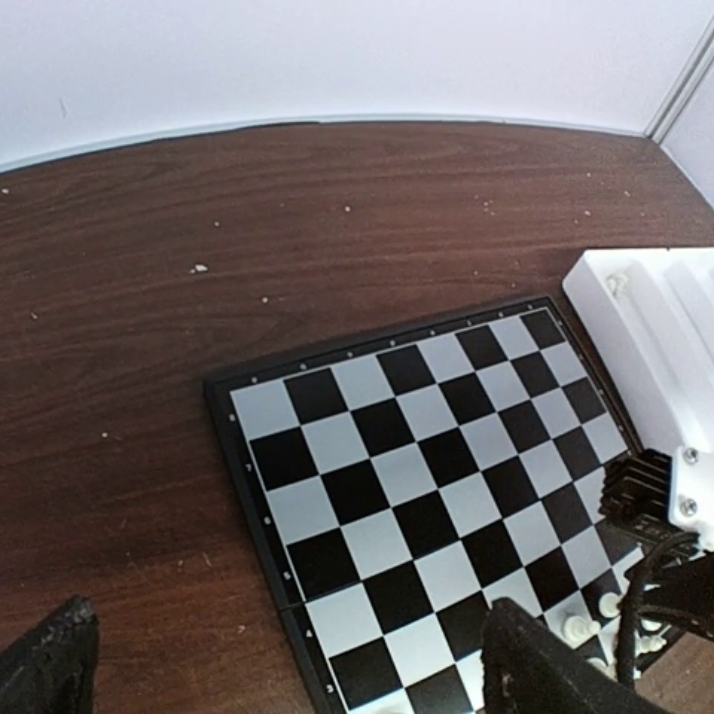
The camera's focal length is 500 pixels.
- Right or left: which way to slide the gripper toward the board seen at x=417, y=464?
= right
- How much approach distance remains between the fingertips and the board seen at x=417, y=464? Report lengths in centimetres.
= 17.4
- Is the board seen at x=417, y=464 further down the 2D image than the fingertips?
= no
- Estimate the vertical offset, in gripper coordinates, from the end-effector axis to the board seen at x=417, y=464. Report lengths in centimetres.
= 8.1 down
